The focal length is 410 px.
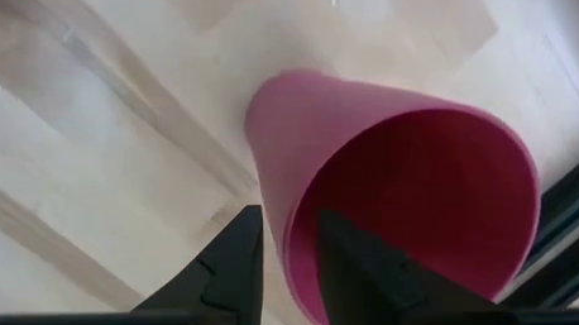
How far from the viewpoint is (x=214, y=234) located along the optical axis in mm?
245

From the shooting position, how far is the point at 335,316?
0.091 metres

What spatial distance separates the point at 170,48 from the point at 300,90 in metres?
0.078

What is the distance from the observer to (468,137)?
13.2 centimetres

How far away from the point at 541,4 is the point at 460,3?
51 mm

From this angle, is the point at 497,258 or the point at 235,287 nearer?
the point at 235,287

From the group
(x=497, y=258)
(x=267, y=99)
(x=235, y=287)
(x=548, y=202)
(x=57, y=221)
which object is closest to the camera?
(x=235, y=287)

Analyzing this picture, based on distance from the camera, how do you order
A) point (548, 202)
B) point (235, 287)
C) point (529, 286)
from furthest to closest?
point (529, 286) > point (548, 202) > point (235, 287)

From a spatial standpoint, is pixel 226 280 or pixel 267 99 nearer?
pixel 226 280

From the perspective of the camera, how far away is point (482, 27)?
0.241 meters

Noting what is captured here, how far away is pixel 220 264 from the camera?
0.233 ft

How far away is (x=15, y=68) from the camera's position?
19.2cm

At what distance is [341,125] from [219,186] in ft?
0.455

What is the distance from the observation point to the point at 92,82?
0.202 metres

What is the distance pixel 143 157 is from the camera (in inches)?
8.70

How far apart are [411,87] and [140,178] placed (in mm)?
163

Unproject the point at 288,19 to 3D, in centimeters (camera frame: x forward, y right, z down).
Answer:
(21.5, -0.1, -7.5)

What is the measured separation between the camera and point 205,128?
22.4cm

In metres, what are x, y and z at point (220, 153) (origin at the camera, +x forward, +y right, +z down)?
(0.230, -0.039, -0.005)

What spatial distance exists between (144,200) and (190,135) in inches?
1.81

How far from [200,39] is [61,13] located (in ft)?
0.223

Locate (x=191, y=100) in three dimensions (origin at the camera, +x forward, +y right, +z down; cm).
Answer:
(21.7, -5.3, -3.3)

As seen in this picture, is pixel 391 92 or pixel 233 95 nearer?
pixel 391 92
